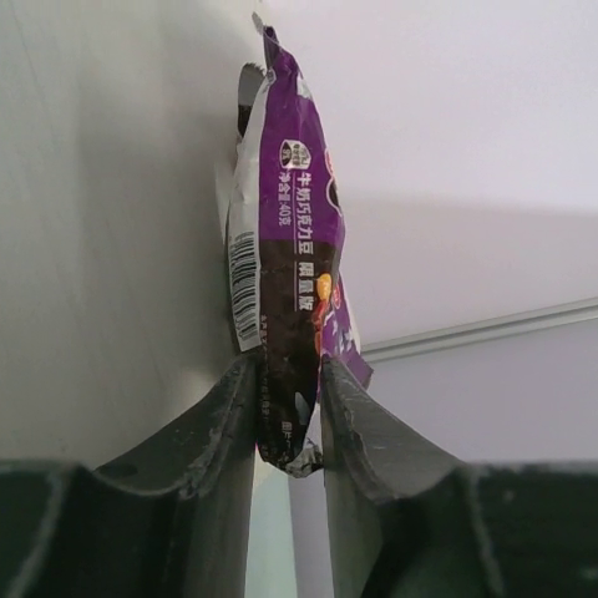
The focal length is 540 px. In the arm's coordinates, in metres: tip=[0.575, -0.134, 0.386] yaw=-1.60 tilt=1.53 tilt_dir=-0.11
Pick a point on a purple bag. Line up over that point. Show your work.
Purple bag: pixel (292, 317)
Going straight down, the gripper lands at: (212, 382)
Offset right in the picture ≈ -0.018 m (as if seen from straight overhead; perspective puts the point's pixel right of the landing spot)
Offset up in the picture ≈ 0.002 m
Picture right, in the arm's axes = (cos(yaw), sin(yaw)) = (cos(-1.60), sin(-1.60)) = (-0.029, -1.000)
Picture up, in the arm's axes = (-sin(yaw), cos(yaw)) = (1.000, -0.029)
Move = offset right × picture right + offset up × picture up = -0.018 × (-0.029, -1.000) + 0.002 × (1.000, -0.029) = (0.003, 0.018) m
Target = tip + move = (0.575, -0.134) + (0.003, 0.018) = (0.578, -0.116) m
Length of the move = √(0.003² + 0.018²) = 0.018 m
Already lined up (within 0.02 m)? 0.018 < 0.02, so yes
